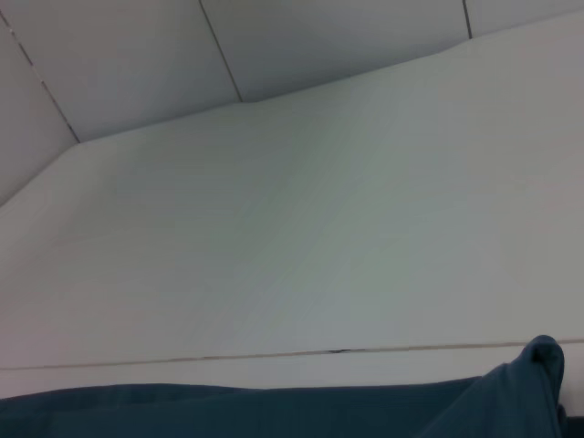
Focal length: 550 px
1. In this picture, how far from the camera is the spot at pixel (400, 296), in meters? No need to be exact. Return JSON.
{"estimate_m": 0.42}
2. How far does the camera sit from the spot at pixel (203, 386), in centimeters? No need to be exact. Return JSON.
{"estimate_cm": 42}
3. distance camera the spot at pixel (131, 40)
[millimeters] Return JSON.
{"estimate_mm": 958}
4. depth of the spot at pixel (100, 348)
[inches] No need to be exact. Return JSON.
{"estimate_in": 20}
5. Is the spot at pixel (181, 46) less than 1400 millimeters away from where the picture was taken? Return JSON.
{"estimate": true}
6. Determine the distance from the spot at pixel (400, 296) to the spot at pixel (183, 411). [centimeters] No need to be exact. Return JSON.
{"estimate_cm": 18}
